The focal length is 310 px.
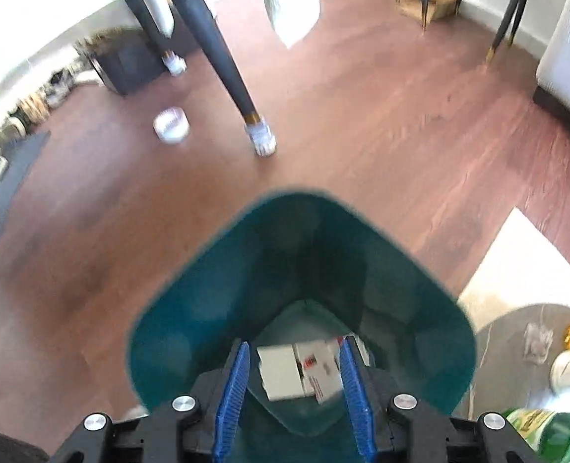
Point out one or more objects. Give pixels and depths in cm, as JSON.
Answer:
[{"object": "teal bin", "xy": [206, 308], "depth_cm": 27.7}]

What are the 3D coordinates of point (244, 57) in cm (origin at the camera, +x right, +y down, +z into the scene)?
(-13.1, -56.0, 85.6)

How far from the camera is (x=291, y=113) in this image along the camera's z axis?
700mm

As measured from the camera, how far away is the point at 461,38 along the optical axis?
35.28 inches

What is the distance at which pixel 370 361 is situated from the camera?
1.375 ft

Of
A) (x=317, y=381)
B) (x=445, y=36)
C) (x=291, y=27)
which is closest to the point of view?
(x=291, y=27)

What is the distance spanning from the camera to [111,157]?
71.3cm

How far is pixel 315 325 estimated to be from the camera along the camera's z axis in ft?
1.526

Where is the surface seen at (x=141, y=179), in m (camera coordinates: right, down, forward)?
(-0.337, -0.129, 0.657)

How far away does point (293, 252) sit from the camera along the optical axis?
1.096 feet

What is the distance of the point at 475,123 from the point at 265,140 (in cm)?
54.6

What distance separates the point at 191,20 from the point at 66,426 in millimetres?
778

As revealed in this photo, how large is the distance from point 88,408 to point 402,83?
1.084m

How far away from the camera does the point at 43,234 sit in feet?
2.073

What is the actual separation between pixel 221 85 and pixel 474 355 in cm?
86.2

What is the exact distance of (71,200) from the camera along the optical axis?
66.8cm

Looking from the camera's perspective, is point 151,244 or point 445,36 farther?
point 445,36

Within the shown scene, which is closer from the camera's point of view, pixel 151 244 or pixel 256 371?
pixel 256 371
